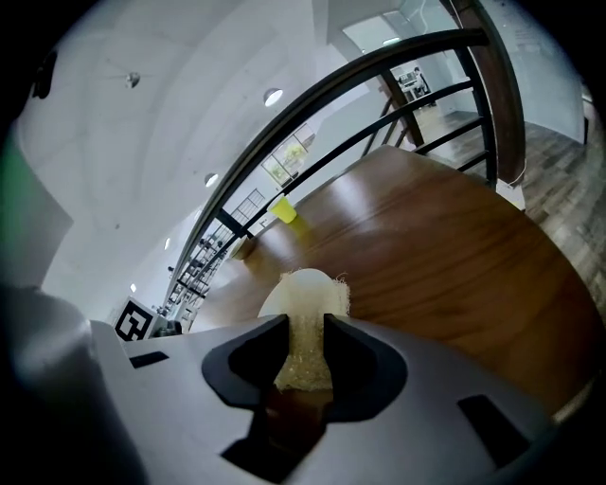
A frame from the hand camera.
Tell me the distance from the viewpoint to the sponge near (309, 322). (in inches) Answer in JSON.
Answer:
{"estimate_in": 4.0}
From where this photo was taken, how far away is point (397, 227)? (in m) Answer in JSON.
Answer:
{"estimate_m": 0.170}
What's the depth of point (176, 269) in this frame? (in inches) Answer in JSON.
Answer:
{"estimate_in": 45.9}
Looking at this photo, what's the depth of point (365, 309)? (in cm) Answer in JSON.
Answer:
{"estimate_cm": 13.5}
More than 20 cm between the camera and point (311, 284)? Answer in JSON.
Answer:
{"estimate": false}
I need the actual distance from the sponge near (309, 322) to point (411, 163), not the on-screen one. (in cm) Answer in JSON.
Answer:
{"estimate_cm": 33.2}
